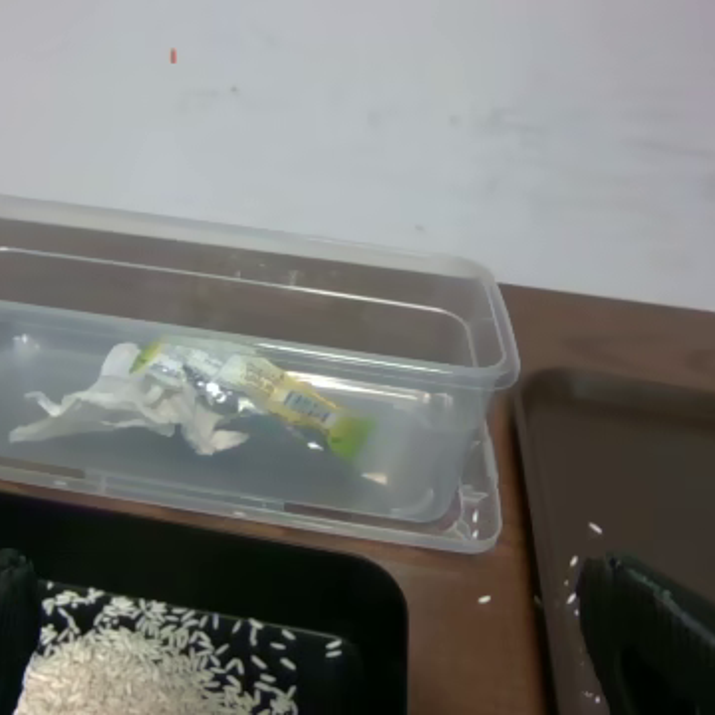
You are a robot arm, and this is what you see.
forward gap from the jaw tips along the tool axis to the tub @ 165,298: 12 in.
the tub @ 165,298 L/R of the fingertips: Left.
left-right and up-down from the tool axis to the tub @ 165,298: 4 in to the left, then 3 in down.
